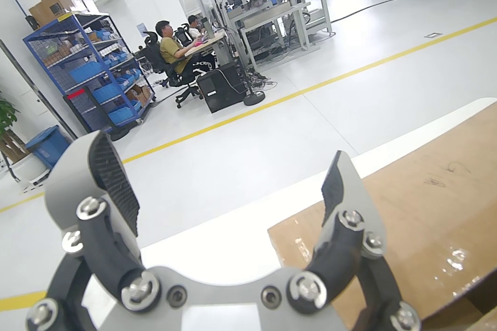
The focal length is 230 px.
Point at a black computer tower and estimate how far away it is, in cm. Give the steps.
Location: (222, 87)
Edge pixels: (204, 96), (240, 79)
Size in the image = sqrt((240 - 204)**2 + (96 - 79)**2) = 40 px
Actual size ~ 47.1 cm
Depth = focal length * actual size / size in the image = 230 * 47.1 / 40 = 270.8 cm
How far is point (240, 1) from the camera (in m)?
3.762
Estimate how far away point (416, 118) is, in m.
1.360
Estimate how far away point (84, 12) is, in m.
3.151
